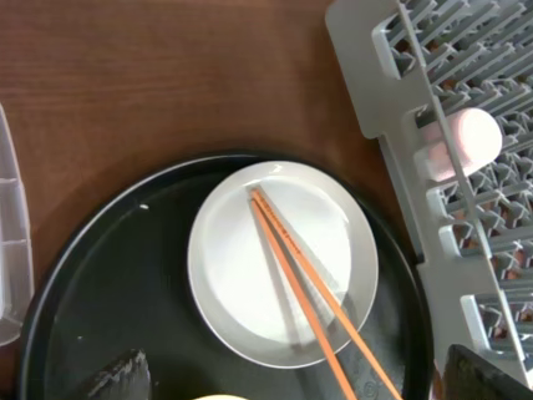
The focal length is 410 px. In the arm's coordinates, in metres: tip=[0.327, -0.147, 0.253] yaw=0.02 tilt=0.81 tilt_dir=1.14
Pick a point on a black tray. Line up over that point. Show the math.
Black tray: pixel (112, 305)
Where the gripper would land: (160, 339)
Offset right in the picture ≈ -0.038 m
Offset up in the picture ≈ 0.026 m
Picture right, in the arm's axes = (cos(yaw), sin(yaw)) = (cos(0.02), sin(0.02)) = (1.000, 0.020)
Picture up, in the arm's axes = (-sin(yaw), cos(yaw)) = (-0.020, 1.000)
Move = offset right × picture right + offset up × picture up = -0.038 × (1.000, 0.020) + 0.026 × (-0.020, 1.000) = (-0.039, 0.025) m
Goal = tip + move = (0.327, -0.147) + (-0.039, 0.025) = (0.288, -0.122) m
Distance to move = √((-0.039)² + 0.025²) = 0.046 m
Lined up to begin with (within 0.02 m)? 0.046 ≥ 0.02, so no
